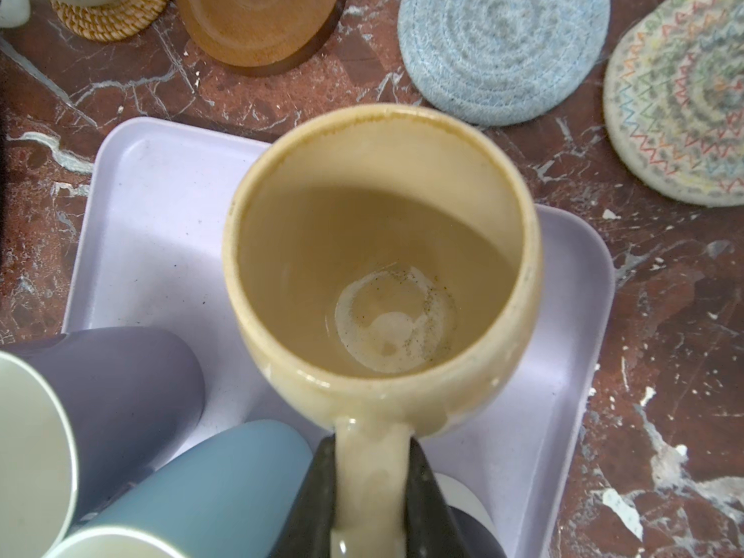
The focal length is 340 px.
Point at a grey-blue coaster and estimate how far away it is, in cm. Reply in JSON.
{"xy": [502, 23], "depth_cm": 18.3}
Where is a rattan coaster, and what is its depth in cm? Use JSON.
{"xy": [115, 21], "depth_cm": 22.5}
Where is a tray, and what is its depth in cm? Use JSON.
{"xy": [168, 171], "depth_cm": 22.1}
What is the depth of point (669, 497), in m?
0.174
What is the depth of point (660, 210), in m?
0.176
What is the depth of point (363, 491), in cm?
7.7
